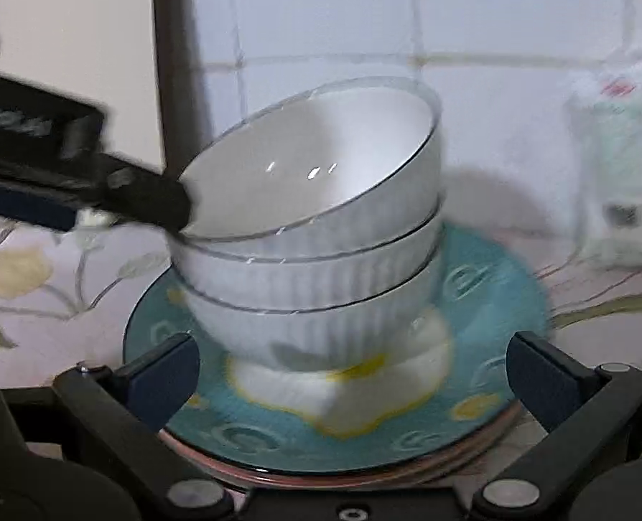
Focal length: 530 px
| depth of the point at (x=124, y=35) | 413 mm |
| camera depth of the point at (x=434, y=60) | 366 mm |
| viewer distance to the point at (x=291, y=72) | 417 mm |
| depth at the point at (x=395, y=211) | 189 mm |
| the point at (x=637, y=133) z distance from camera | 294 mm |
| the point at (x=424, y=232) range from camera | 203 mm |
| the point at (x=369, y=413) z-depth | 222 mm |
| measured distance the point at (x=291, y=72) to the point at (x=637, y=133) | 268 mm |
